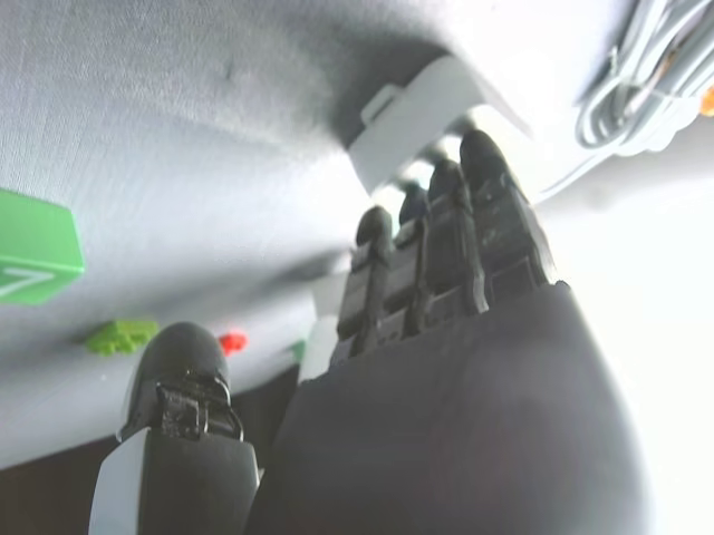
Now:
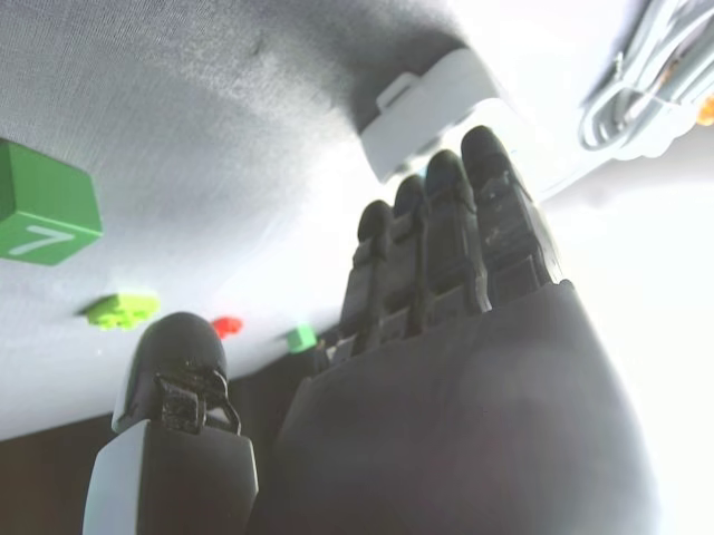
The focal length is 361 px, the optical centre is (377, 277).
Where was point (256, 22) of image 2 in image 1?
[223, 47]
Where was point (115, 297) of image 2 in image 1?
[112, 323]
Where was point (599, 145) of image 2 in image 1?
[599, 142]
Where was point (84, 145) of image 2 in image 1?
[60, 182]
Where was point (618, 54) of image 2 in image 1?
[612, 48]
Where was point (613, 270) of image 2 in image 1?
[622, 266]
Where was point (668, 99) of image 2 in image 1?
[668, 92]
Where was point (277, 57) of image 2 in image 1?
[250, 79]
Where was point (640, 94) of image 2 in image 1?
[639, 88]
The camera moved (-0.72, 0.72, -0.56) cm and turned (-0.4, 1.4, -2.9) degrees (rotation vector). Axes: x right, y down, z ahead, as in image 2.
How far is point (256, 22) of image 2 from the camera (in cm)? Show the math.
Match in image 1: (223, 47)
Lens distortion: small
With the camera's turn undone = (223, 47) rotated by (0.4, -1.4, 2.9) degrees = (224, 33)
Parallax in x = 224 - 256 = -32 px
Pixels from centre = 224 - 377 = -153 px
Depth = (focal length * move right - pixels from centre * move ahead) / parallax = (361 * (-0.72) - (-153) * (-0.56)) / (-32) = (-259.92 - 85.68) / (-32) = -345.6 / (-32) = 10.8 cm
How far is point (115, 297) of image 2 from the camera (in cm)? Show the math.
Match in image 1: (112, 323)
Lens distortion: small
With the camera's turn undone = (112, 323) rotated by (0.4, -1.4, 2.9) degrees = (96, 307)
Parallax in x = 96 - 115 = -19 px
Pixels from centre = 96 - 377 = -281 px
Depth = (focal length * move right - pixels from centre * move ahead) / parallax = (361 * (-0.72) - (-281) * (-0.56)) / (-19) = (-259.92 - 157.36) / (-19) = -417.28 / (-19) = 22.0 cm
